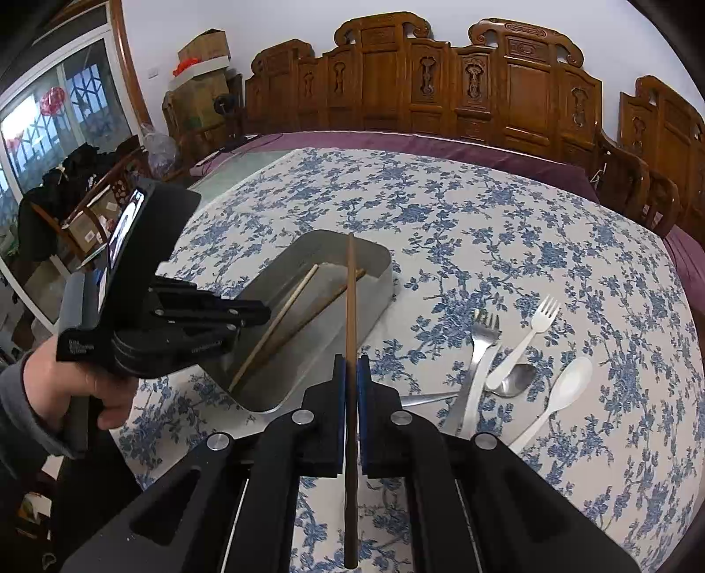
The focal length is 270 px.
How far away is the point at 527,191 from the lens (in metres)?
0.436

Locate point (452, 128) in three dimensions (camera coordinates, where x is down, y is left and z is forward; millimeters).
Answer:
(-762, -458, 990)

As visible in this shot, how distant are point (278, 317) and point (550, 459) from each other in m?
0.322

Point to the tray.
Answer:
[379, 265]

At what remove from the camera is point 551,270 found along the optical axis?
11.71 inches

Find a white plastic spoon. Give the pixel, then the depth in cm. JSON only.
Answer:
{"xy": [564, 388], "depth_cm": 19.0}

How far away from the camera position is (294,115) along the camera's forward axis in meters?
1.373

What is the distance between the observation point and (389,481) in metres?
0.180

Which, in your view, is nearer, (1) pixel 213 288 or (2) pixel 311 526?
(2) pixel 311 526

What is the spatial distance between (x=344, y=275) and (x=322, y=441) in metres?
0.274

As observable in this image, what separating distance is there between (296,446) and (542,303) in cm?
31.3

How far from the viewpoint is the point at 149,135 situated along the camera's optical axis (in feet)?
3.927

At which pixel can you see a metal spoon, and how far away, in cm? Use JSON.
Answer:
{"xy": [516, 379], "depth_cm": 20.1}

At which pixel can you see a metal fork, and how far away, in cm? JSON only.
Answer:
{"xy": [478, 353], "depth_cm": 23.8}

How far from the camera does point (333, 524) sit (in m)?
0.160

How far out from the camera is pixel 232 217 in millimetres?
504

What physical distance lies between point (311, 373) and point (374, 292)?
0.315ft

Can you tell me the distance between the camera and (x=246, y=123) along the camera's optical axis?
158.4 cm

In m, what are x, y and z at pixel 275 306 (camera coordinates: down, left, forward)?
(0.011, 0.091, 0.319)

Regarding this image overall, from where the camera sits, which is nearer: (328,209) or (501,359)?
(501,359)

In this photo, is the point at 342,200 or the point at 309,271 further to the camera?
the point at 342,200

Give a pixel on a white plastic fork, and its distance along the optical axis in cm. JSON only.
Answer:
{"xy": [529, 335], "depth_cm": 23.1}
